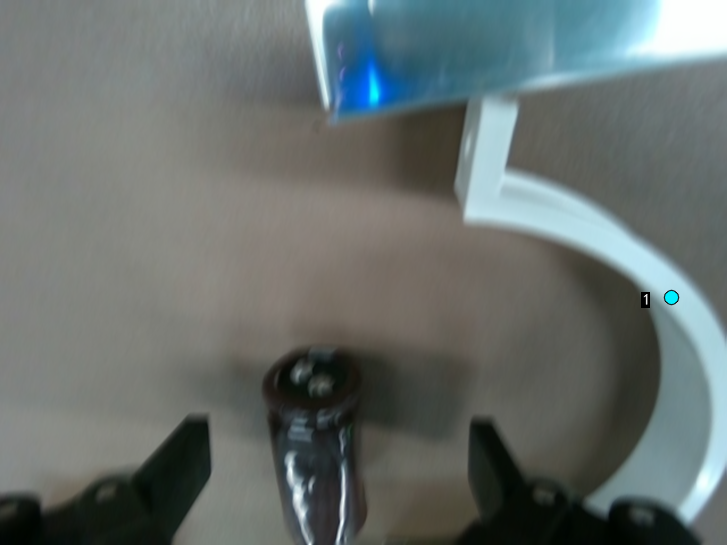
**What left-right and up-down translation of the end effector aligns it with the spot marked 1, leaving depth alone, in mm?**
right: 83 millimetres / up: 62 millimetres

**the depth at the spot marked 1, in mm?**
approx. 104 millimetres

